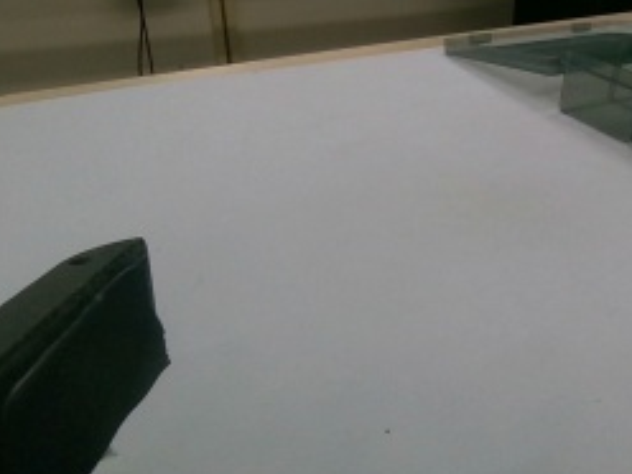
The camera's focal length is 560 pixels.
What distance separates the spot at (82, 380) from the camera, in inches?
Depth: 3.0 in.
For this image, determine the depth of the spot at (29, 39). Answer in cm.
Somewhere near 132.6 cm.
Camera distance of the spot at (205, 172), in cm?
Somewhere near 29.5 cm.
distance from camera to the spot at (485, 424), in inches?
I'd say 6.3 in.
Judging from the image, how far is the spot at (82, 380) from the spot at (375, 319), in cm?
About 13.5 cm apart.
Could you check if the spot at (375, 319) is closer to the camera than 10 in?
yes
